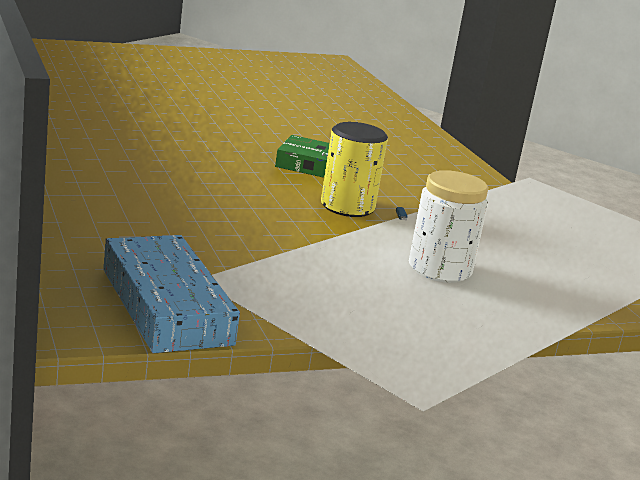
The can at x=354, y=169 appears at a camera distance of 1.44 metres.
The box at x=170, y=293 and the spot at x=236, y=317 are 0.07 metres apart.
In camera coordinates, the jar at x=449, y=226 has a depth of 1.29 metres.
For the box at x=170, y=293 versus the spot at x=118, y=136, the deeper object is the spot at x=118, y=136.
